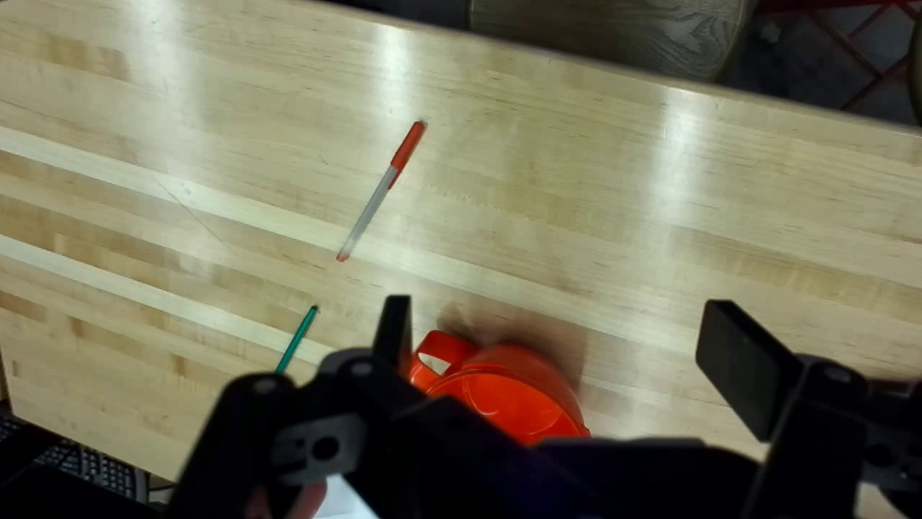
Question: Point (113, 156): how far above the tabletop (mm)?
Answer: About 0 millimeters

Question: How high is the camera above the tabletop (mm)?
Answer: About 411 millimeters

